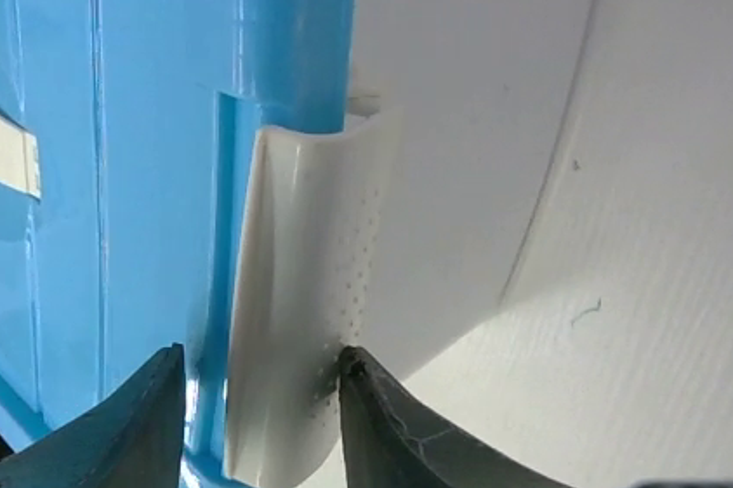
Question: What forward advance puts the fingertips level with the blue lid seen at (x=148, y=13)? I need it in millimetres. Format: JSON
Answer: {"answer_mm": 42}

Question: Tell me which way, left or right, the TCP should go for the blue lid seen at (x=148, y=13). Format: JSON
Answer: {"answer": "left"}

